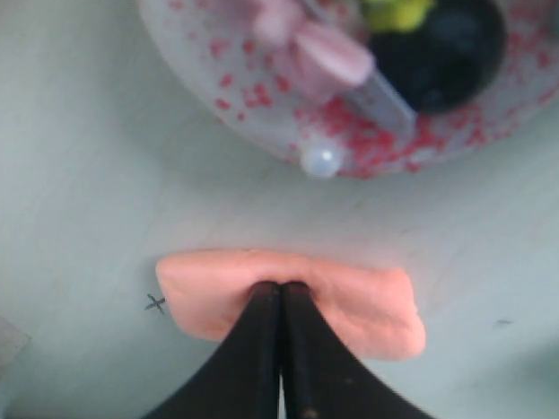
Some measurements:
Which would the camera see as farther away: pixel x=393, y=357 or pixel x=39, y=335?
pixel x=39, y=335
Give me the depth of pixel x=327, y=388. Answer in cm. Number only.
7.2
For this image, determine the depth of pixel x=520, y=266. Answer in cm. Number only.
11.3
If you measured straight from pixel x=393, y=357 to pixel x=224, y=350 with a ruler, what would you get, in cm? Number only.
5.8
Is it more than 20 centimeters from the camera to pixel x=167, y=152?
No
